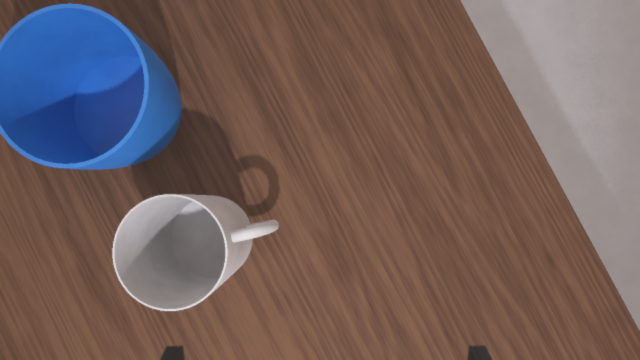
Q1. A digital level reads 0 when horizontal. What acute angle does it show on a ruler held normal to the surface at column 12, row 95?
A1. 1°

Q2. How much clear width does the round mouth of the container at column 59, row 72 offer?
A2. 129 mm

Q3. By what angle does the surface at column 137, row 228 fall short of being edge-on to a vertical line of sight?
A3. 1°

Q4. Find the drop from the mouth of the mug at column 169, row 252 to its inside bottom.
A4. 119 mm

